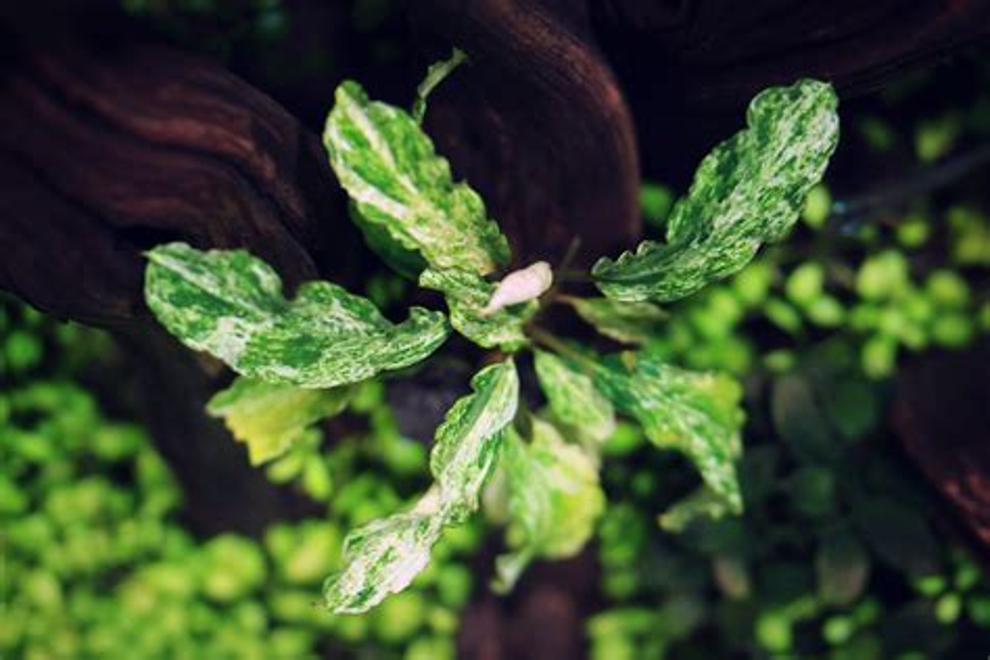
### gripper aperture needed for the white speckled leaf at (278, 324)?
around 1.0cm

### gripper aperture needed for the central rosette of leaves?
around 6.0cm

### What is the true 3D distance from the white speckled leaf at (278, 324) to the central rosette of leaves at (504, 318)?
around 2.3cm

